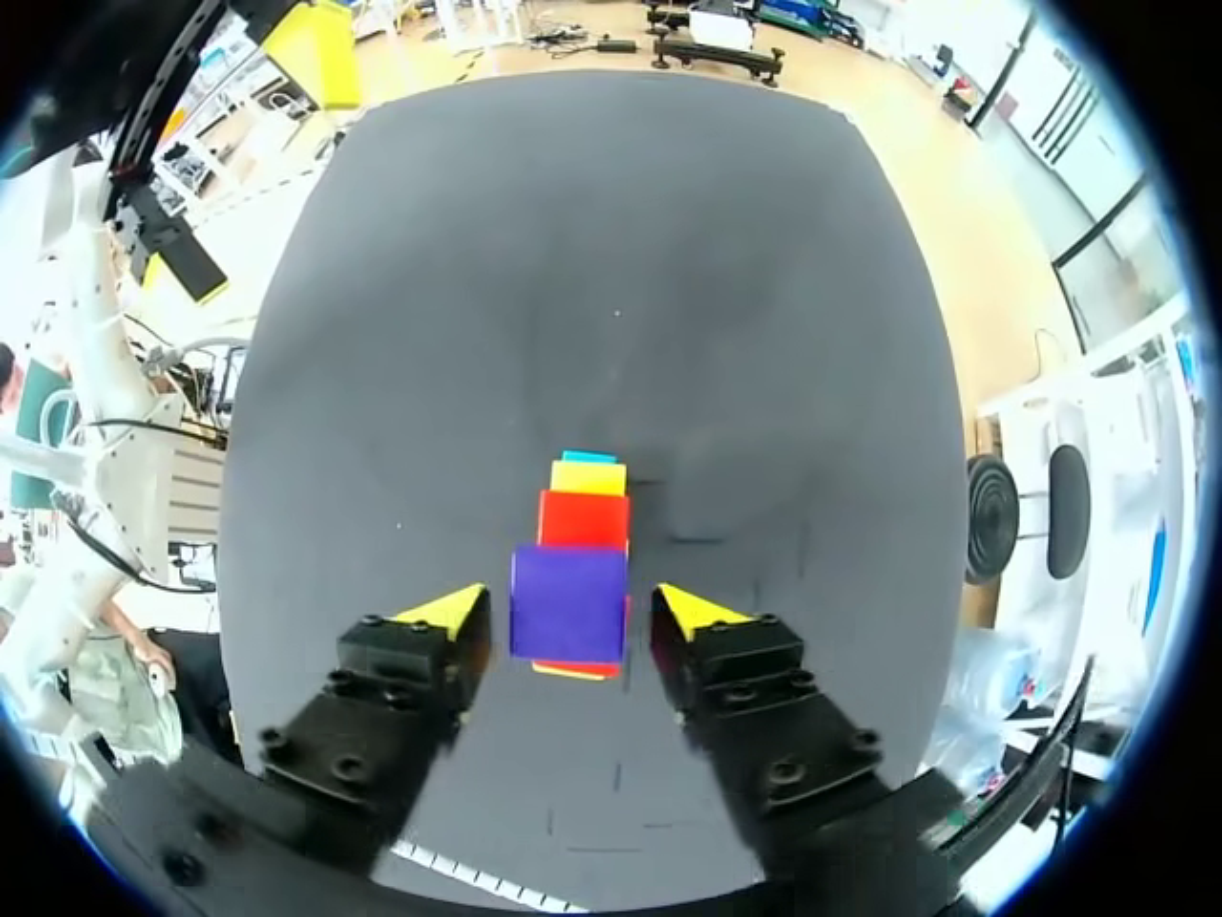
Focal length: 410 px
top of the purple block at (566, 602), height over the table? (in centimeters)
around 15.3 centimeters
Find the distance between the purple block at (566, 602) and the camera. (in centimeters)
around 9.2 centimeters
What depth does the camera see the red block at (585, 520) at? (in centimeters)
around 13.1 centimeters
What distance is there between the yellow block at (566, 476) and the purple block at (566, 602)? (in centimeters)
around 7.6 centimeters
